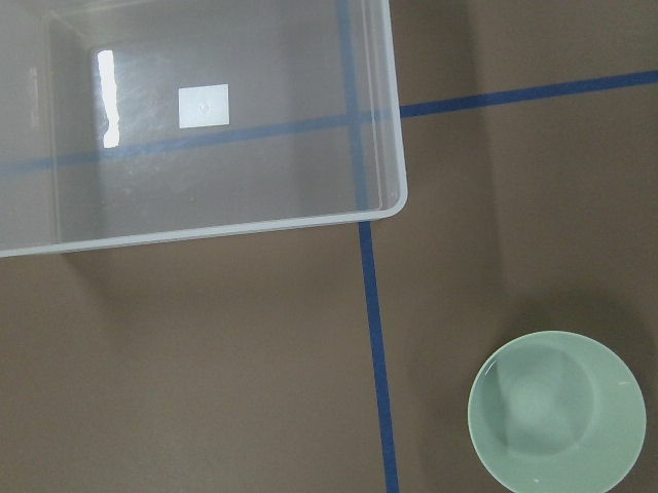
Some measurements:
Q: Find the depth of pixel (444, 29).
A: Around 0.388 m.
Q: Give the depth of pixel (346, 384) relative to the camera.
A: Around 0.388 m.
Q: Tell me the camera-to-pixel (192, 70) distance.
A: Around 0.413 m.
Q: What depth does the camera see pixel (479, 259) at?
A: Around 0.379 m.
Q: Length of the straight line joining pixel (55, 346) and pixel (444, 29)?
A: Around 0.428 m.
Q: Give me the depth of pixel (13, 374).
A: Around 0.423 m.
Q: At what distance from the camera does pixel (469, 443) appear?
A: Around 0.377 m.
